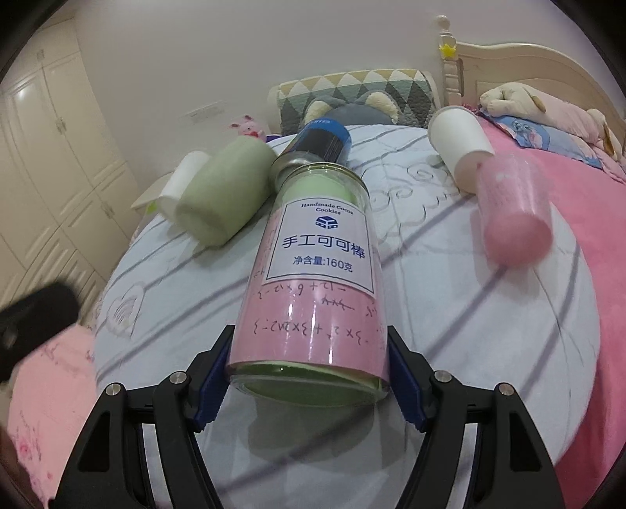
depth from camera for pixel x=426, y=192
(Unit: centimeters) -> 19.9 cm
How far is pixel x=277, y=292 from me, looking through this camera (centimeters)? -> 8.4 cm
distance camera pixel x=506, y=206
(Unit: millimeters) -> 104 mm
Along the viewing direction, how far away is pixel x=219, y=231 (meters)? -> 0.195 m
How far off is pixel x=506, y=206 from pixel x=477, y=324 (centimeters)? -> 7.3 cm
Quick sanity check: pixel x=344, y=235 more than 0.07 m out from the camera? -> yes
